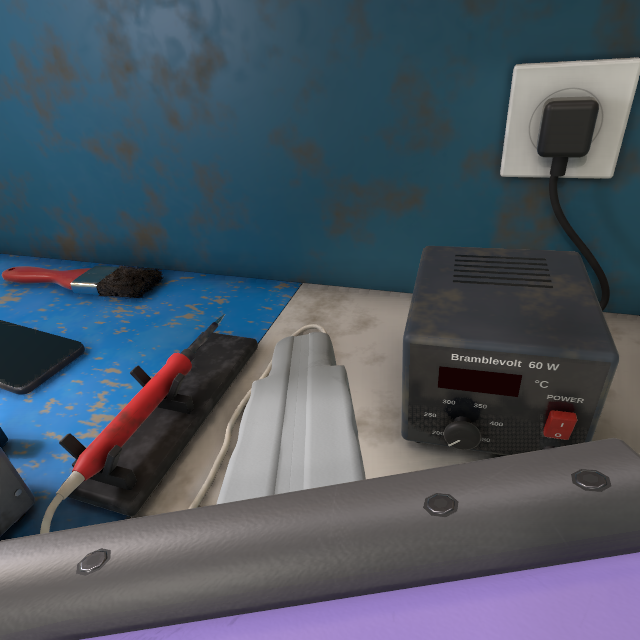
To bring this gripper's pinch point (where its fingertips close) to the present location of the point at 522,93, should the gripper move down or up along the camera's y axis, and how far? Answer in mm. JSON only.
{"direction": "up", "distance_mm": 190}

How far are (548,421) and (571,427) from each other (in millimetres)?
12

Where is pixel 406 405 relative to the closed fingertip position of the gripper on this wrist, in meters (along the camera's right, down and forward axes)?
(0.061, 0.039, 0.118)

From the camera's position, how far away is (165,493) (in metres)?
0.309

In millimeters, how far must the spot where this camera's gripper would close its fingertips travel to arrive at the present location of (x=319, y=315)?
290

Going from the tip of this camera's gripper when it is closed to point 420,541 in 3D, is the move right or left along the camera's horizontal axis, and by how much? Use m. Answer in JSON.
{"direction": "right", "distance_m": 0.018}

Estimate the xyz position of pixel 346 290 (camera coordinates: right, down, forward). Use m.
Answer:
(0.029, -0.032, 0.511)

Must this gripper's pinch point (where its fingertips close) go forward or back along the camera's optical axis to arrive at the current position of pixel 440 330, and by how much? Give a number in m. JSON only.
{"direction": "forward", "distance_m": 0.090}

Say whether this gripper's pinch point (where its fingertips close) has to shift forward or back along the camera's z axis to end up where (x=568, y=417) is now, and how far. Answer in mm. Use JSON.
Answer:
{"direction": "forward", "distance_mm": 79}

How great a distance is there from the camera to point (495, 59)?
35.5cm

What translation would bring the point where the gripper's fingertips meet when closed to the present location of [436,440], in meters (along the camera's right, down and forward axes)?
(0.083, 0.064, 0.127)

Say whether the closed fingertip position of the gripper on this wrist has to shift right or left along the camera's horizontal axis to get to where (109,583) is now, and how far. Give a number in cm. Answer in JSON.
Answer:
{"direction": "left", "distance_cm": 2.4}

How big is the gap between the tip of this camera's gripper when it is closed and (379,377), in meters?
0.212

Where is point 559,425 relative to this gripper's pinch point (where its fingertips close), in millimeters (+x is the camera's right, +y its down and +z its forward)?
(144, 44, 84)

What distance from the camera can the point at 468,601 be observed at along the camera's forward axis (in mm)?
50

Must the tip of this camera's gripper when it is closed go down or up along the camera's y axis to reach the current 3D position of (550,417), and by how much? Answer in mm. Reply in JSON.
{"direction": "down", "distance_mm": 39}

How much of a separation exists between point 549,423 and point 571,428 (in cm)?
1.2

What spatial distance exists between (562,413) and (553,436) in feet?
0.064

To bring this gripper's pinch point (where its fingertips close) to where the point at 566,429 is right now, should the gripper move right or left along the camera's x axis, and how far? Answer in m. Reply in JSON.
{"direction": "right", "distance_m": 0.148}

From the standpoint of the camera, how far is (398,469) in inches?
12.18
